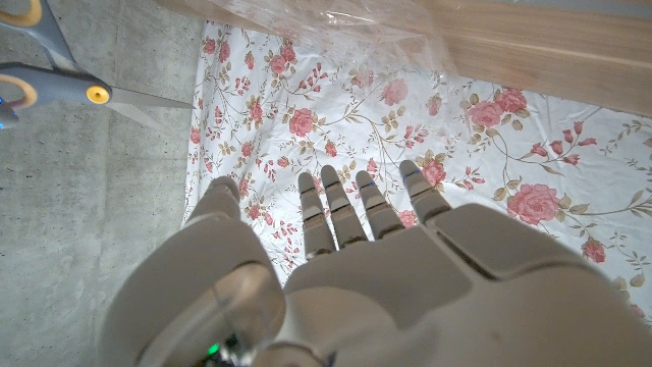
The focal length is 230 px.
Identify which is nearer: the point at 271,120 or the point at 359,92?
the point at 359,92

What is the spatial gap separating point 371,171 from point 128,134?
2.864 feet

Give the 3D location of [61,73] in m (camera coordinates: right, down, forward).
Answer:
(-0.227, -0.092, 0.199)

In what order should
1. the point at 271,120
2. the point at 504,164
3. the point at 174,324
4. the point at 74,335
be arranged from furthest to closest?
the point at 74,335
the point at 271,120
the point at 504,164
the point at 174,324

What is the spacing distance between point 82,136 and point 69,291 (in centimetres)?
53.9

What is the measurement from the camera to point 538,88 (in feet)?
1.44

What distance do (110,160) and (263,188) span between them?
1.830ft

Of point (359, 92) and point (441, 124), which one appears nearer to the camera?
point (441, 124)

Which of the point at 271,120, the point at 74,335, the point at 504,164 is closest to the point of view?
the point at 504,164

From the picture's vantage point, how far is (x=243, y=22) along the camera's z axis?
671 mm

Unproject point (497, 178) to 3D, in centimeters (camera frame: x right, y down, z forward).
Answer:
(39.0, -2.0, 50.1)

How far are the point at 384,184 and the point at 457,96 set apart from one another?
25.1cm

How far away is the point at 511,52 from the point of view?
14.07 inches

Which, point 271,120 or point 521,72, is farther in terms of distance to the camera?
point 271,120

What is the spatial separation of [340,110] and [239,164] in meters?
0.43

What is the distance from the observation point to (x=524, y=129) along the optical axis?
475 millimetres

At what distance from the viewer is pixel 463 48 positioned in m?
0.40

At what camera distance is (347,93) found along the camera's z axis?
2.055 feet

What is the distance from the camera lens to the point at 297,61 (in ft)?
2.27

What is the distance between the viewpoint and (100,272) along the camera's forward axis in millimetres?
907

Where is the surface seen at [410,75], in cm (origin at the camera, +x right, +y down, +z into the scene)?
(22.2, -25.9, 56.6)

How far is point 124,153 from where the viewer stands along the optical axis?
83.8 centimetres

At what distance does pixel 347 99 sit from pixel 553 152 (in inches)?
18.04
